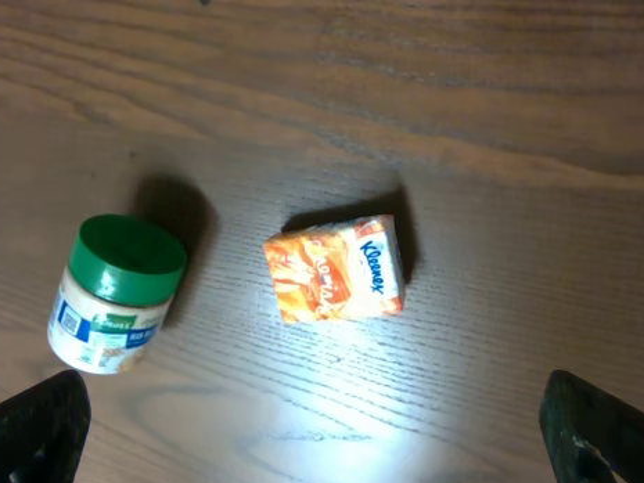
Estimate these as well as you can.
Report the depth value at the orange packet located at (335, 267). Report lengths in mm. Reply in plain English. The range from the camera to the orange packet located at (335, 267) is 244 millimetres.
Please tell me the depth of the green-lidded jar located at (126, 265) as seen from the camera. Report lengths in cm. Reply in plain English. The z-distance from the camera to the green-lidded jar located at (126, 265) is 25.6 centimetres.
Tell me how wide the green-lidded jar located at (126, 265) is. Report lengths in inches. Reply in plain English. A grasp on the green-lidded jar located at (126, 265) requires a jaw opening of about 2.4 inches.
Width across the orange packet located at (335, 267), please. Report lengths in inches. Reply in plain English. The true width of the orange packet located at (335, 267) is 2.0 inches.
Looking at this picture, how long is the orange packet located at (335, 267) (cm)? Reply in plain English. Measured along its longest side, the orange packet located at (335, 267) is about 7.4 centimetres.
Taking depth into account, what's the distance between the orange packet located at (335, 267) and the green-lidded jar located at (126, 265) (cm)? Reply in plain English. As the crow flies, the orange packet located at (335, 267) to the green-lidded jar located at (126, 265) is 11.9 centimetres.
